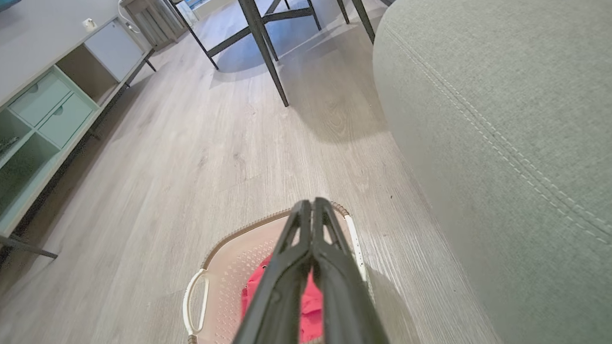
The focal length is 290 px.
The low media cabinet at pixel x=36, y=125 and pixel x=128, y=53: which one is nearer to the camera?
Options: pixel x=128, y=53 | the low media cabinet at pixel x=36, y=125
the low media cabinet at pixel x=36, y=125
Estimate the camera's range to pixel x=121, y=36.
Options: 1.11 m | 2.24 m
2.24 m
Could you estimate how much farther pixel x=7, y=129 is from the camera than pixel x=85, y=324?
Options: 0.54 m | 0.79 m | 0.37 m
0.54 m
